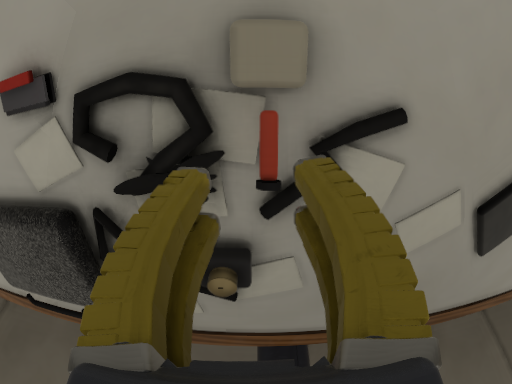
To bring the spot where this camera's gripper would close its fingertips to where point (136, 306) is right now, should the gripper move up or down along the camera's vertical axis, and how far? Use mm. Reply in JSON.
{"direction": "down", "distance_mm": 28}

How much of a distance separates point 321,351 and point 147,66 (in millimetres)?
1783

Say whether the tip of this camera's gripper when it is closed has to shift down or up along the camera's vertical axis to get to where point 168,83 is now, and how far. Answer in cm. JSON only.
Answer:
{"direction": "up", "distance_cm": 10.0}

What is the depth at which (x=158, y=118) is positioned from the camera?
0.805ft

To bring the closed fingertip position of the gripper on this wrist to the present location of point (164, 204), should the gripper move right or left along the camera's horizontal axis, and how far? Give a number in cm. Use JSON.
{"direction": "left", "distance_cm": 3.9}

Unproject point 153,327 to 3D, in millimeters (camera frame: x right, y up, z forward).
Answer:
(-28, -37, 63)

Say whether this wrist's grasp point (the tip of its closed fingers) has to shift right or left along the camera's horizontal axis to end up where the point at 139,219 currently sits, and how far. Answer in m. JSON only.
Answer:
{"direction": "left", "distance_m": 0.047}

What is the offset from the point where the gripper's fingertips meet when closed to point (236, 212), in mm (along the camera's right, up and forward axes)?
(-22, -19, 163)

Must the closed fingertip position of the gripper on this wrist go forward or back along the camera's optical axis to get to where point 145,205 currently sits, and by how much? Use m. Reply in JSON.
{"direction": "back", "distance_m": 0.036}

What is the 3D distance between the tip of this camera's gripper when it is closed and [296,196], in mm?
132

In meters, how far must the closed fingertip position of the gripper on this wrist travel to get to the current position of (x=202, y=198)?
0.030

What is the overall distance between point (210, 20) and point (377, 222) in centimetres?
21.4

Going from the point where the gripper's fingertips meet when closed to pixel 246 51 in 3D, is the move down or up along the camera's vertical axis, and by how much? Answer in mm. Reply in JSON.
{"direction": "up", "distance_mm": 109}

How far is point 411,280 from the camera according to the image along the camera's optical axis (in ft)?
0.210

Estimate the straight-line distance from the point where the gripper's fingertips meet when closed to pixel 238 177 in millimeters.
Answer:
141

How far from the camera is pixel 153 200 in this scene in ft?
0.372

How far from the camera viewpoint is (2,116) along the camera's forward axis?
0.232 metres

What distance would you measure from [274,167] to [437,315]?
564 mm

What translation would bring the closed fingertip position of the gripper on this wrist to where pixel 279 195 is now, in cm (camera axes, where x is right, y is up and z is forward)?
(2.6, 0.1, 13.3)

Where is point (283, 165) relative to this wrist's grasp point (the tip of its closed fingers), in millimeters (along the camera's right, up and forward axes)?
(30, 33, 130)
